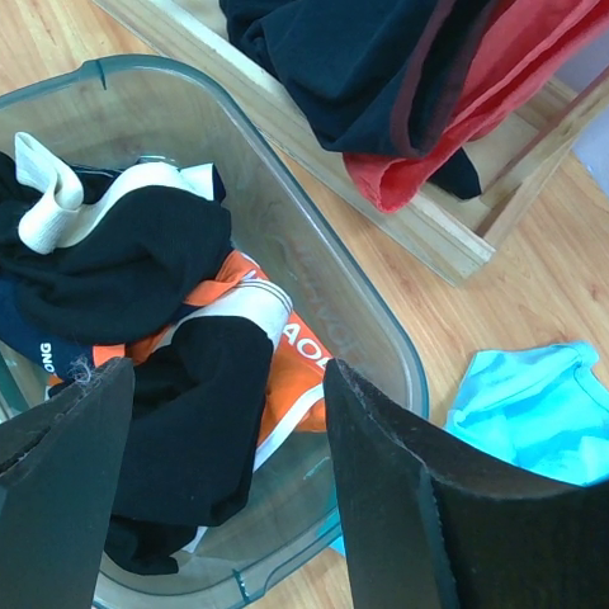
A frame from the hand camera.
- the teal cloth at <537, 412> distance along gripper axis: 0.13 m.
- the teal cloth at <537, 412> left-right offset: 0.23 m to the right.
